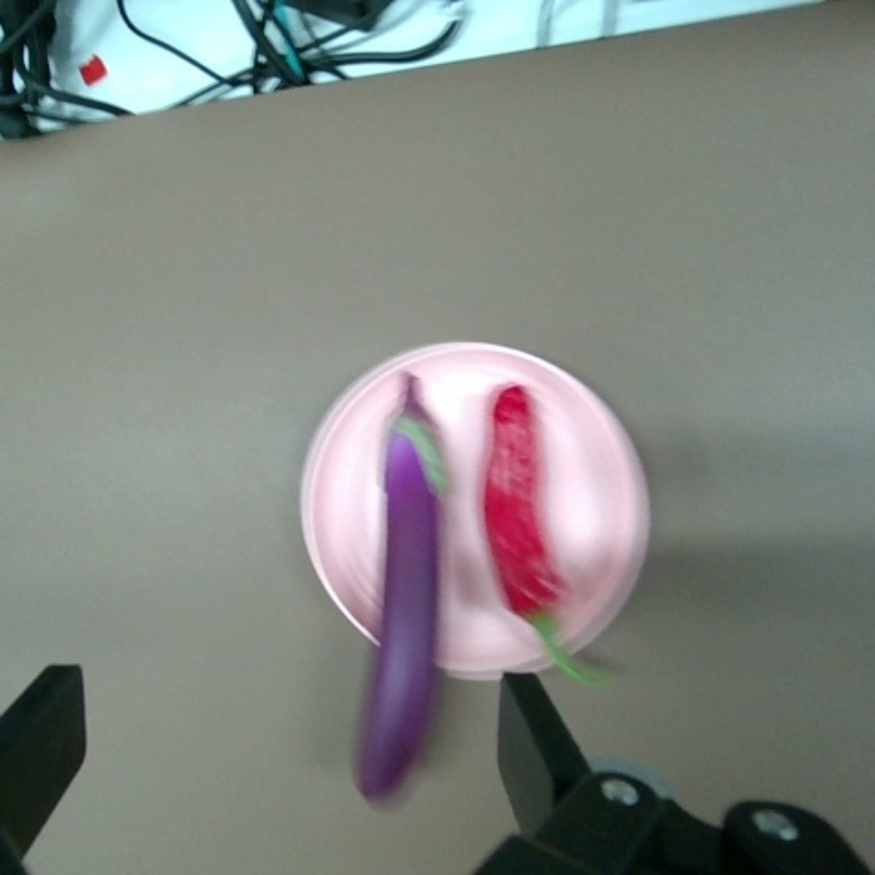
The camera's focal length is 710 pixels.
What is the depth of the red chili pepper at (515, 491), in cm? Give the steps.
True size ≈ 16.0 cm
Edges: (494, 399), (556, 663)
Size in the image = √((556 - 494)² + (663 - 399)²) = 271 px
Depth = focal length · true size / size in the image = 710 · 16.0 / 271 = 41.9 cm
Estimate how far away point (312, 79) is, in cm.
47.7
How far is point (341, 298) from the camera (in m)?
0.465
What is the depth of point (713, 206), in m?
0.420
